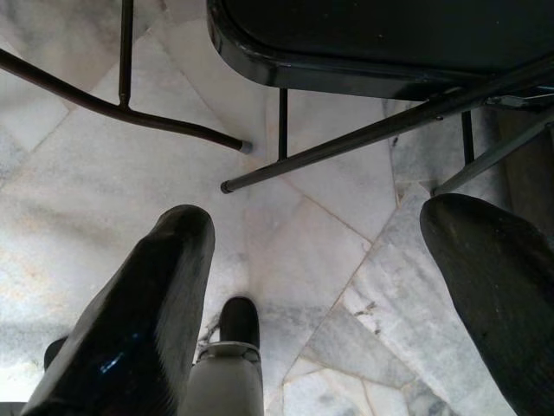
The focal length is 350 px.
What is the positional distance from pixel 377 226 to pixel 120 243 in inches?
19.16

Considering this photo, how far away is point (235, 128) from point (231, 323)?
362 millimetres

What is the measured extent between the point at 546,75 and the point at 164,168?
582 millimetres

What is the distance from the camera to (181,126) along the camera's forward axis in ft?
1.892

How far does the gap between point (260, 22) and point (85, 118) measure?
21.37 inches

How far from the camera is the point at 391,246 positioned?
677 millimetres

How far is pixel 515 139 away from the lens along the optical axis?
0.406m

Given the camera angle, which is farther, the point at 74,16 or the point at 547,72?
the point at 74,16

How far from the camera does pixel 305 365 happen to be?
2.096 feet

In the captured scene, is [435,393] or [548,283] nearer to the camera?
[548,283]

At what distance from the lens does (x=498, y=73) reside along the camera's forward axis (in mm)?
272

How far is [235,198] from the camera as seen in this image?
26.27 inches

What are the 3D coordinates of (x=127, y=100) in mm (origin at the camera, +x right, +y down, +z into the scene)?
(-235, -166, 543)

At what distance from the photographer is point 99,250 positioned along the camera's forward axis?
25.17 inches

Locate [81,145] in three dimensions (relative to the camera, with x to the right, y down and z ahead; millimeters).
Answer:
(-374, -117, 662)

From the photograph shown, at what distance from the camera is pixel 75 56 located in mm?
684

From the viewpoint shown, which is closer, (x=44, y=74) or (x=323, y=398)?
(x=44, y=74)

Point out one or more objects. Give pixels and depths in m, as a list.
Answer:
- pale tiled floor (104, 182): 0.655 m
